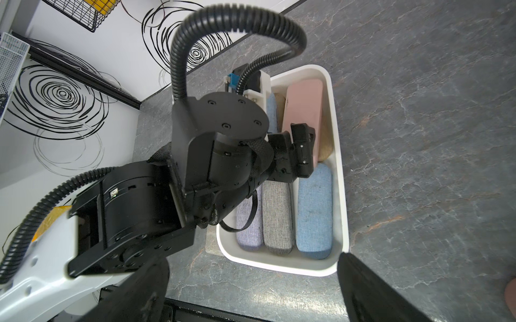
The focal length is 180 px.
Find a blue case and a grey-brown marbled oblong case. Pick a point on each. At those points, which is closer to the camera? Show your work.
Blue case: pixel (314, 219), depth ≈ 31.8 cm
Grey-brown marbled oblong case: pixel (276, 207), depth ≈ 35.3 cm
Compare the depths: 31.8 < 35.3
Answer: blue case
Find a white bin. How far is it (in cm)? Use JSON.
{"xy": [293, 263], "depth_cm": 30.7}
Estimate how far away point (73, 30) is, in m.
0.604
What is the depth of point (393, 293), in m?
0.066
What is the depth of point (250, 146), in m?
0.131
